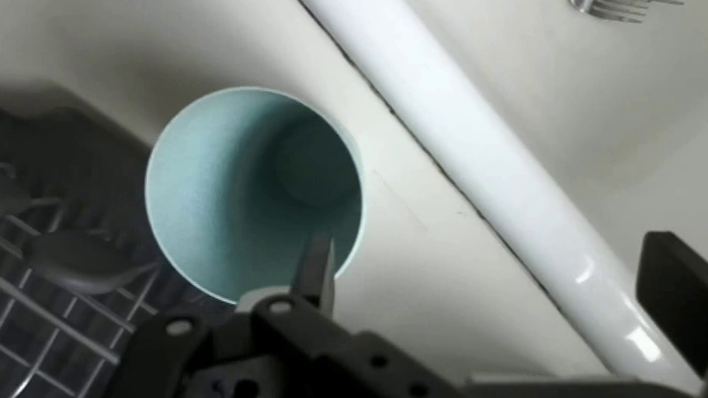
Question: What's the camera's distance to point (228, 204)?
Answer: Maybe 28.3 cm.

Question: How far does point (149, 51) lie from the point of view of this shot?
Answer: About 35.0 cm from the camera.

Question: What's the camera's distance to point (443, 396)?
Answer: About 8.4 cm.

Question: Estimate the distance from the camera to point (595, 88).
Answer: 49.1 cm.

Question: Need depth of point (506, 146) from the camera.
Answer: Looks like 32.3 cm.

Question: What's the distance to point (335, 81) from the camera position?
Answer: It's 33.8 cm away.

Question: What distance is there between point (5, 103) and point (595, 88)?
Answer: Approximately 45.0 cm.

